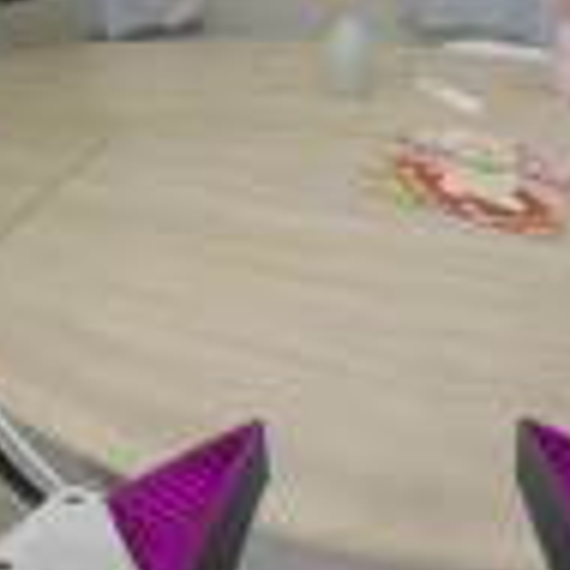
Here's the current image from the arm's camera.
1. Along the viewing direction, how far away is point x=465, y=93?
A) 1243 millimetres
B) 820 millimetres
B
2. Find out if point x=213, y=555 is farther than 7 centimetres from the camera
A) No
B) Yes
B
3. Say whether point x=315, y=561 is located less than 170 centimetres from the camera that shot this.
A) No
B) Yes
B
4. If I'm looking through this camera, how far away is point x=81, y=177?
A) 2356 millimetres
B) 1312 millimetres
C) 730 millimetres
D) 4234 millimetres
C
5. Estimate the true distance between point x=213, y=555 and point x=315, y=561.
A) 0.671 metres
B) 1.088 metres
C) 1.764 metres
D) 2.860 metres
B
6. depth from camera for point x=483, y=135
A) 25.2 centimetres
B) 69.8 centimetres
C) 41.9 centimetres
B
